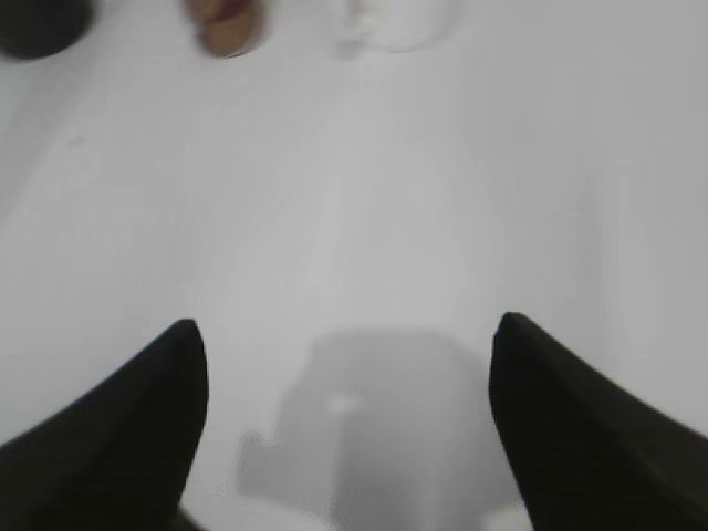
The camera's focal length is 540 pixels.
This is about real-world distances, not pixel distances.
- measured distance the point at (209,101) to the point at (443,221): 19 centimeters
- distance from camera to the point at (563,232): 30 centimeters
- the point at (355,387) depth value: 28 centimeters
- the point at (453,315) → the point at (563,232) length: 8 centimeters
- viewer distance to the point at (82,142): 38 centimeters
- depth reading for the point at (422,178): 33 centimeters
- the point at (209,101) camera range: 38 centimeters
